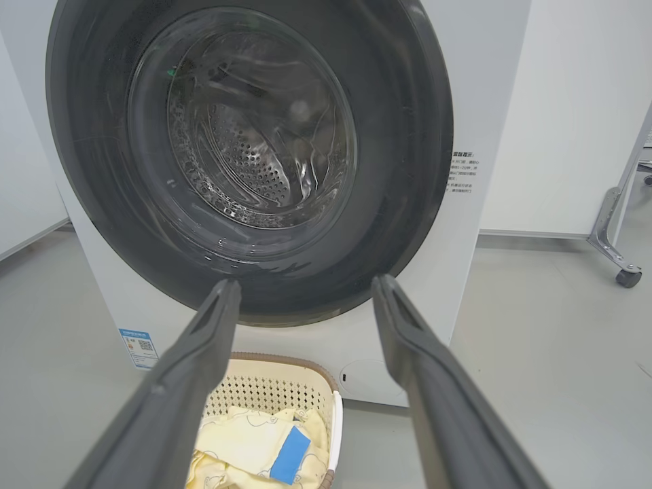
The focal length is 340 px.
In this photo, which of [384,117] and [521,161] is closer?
[384,117]

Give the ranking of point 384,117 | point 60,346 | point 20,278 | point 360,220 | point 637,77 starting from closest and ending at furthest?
point 384,117, point 360,220, point 60,346, point 637,77, point 20,278

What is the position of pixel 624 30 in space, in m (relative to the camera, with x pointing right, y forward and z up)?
(0.694, 0.786, 0.497)

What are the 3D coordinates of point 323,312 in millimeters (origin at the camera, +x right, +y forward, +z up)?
(-3, 449, -89)

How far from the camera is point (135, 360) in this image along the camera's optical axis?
0.635 m

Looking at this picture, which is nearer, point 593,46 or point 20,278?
point 593,46

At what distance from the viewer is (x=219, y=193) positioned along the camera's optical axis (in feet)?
1.613

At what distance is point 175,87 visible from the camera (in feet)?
1.334

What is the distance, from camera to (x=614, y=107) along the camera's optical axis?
2.874 feet

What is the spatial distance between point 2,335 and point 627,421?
1.317 meters

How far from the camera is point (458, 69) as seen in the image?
1.081 ft

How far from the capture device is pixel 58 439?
0.546m

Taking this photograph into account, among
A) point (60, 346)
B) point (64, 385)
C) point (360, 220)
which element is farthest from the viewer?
point (60, 346)

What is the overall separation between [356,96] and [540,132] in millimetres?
806

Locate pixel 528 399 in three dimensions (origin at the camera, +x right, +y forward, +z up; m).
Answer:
(0.368, 0.630, -0.281)

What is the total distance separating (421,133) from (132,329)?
57.2cm

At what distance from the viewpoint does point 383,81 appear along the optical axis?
12.52 inches

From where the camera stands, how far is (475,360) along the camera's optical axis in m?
0.708

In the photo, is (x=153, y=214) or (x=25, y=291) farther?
(x=25, y=291)

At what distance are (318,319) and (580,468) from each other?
46.8cm

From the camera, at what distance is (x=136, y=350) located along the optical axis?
618 millimetres

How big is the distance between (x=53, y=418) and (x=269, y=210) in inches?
21.97

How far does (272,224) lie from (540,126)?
817 millimetres
